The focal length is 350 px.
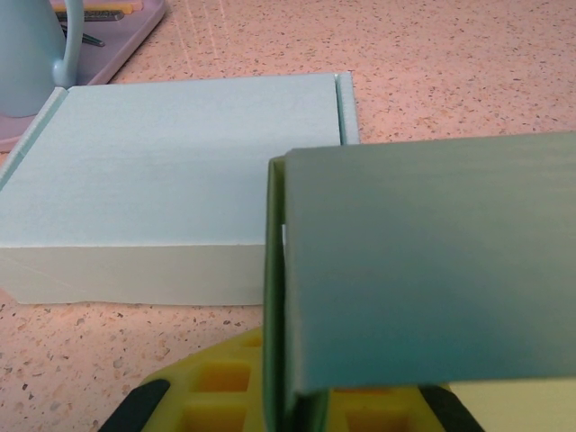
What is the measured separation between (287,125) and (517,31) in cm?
23.8

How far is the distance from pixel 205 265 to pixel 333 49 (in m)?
0.22

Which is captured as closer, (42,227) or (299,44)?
(42,227)

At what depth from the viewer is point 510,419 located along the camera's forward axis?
11.8 cm

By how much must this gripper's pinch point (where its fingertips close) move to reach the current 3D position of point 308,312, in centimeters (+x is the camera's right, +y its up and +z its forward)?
(0.2, 1.9, -3.8)

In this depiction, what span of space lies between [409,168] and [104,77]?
25.6cm

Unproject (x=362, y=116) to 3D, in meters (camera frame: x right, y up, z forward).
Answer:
(0.047, 0.062, 0.219)

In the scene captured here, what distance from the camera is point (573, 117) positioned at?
20.6 centimetres

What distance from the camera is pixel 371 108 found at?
8.81 inches

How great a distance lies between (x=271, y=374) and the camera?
0.06m

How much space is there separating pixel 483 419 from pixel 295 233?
4.19 inches

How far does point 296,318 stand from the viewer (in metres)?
0.06

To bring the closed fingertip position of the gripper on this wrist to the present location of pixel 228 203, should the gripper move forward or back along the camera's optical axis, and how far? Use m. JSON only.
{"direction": "forward", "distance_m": 0.035}

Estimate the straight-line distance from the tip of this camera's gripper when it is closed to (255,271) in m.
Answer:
0.04

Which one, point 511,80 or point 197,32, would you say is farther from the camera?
point 197,32

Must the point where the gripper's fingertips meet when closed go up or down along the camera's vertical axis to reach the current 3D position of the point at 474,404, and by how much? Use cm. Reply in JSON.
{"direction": "down", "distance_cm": 3.2}

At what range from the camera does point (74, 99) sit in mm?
177

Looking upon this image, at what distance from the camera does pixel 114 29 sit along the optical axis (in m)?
0.32

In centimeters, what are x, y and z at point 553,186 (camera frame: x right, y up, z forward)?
(5.1, 0.6, 6.7)

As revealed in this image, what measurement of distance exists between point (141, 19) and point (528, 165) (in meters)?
0.35

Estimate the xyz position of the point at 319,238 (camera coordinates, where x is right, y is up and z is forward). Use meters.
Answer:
(0.006, -0.004, 0.065)

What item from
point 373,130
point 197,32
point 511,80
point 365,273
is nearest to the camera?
point 365,273

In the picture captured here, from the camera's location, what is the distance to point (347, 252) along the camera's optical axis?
0.06 meters

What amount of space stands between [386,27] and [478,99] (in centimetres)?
11.2

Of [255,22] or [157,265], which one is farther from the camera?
[255,22]

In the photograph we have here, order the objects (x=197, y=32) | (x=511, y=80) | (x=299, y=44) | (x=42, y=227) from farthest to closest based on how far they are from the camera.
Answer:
(x=197, y=32), (x=299, y=44), (x=511, y=80), (x=42, y=227)

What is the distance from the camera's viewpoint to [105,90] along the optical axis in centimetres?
18.0
